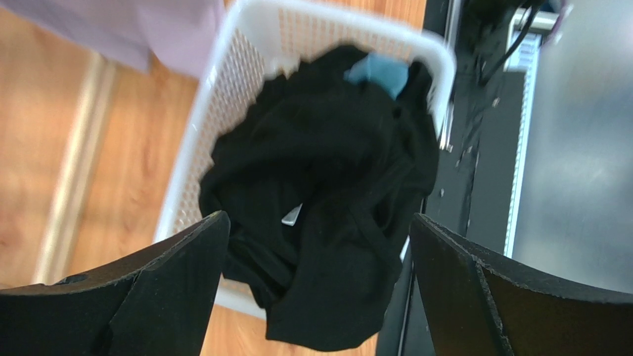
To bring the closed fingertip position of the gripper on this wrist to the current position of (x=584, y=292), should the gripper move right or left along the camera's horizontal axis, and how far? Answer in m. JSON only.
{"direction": "right", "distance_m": 0.052}

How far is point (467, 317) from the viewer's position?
91mm

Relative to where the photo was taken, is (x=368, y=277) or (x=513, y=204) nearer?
(x=368, y=277)

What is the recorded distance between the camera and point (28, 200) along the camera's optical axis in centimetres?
46.1

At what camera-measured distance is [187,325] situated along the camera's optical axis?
0.10m

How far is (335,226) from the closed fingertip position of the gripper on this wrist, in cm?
9.2

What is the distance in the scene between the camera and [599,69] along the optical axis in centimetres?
92.7

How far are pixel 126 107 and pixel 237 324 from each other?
351 millimetres

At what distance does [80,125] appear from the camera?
1.421 ft

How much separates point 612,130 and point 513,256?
31.06 inches

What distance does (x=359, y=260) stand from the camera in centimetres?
23.9

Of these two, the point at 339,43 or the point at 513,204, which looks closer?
the point at 339,43

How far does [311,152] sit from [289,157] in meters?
0.02

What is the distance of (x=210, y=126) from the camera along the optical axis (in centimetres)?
37.6

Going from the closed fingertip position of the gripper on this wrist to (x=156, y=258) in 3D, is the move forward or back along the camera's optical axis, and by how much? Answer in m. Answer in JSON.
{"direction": "back", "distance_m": 0.060}

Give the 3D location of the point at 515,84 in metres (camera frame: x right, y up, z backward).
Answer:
(0.276, 0.137, -0.452)

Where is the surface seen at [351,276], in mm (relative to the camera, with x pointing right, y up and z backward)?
(23, -70, -237)

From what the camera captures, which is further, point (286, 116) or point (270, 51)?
point (270, 51)

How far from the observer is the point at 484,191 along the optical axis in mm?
447

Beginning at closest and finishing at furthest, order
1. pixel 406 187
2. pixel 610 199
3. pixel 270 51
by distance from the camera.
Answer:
pixel 406 187 < pixel 270 51 < pixel 610 199

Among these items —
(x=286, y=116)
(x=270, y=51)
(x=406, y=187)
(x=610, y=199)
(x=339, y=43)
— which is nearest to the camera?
(x=286, y=116)

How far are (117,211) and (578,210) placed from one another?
1.14m

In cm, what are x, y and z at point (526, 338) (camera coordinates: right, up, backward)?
(4.2, -3.2, -6.5)

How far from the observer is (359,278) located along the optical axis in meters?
0.24

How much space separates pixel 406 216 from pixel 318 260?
0.11 meters

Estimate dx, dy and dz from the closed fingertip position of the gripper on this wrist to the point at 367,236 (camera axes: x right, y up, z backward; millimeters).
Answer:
(36, -23, -95)
